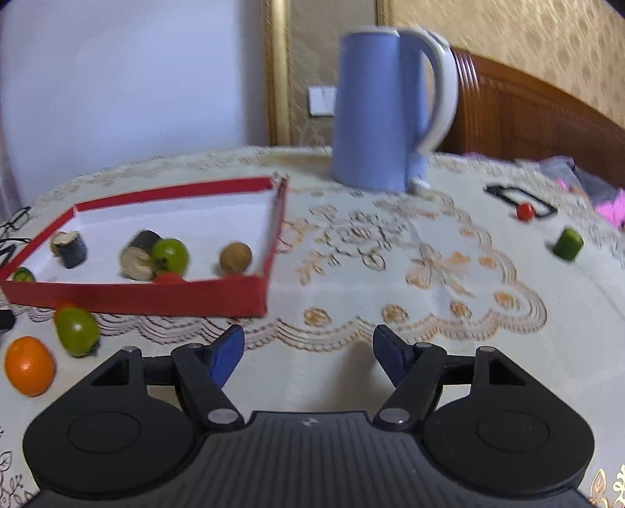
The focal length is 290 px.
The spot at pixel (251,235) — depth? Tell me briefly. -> Close to 10.8 inches.
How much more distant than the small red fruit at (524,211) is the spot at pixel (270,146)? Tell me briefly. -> Around 21.4 inches deeper.
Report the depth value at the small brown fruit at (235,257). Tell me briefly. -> Its depth is about 8.2 inches.
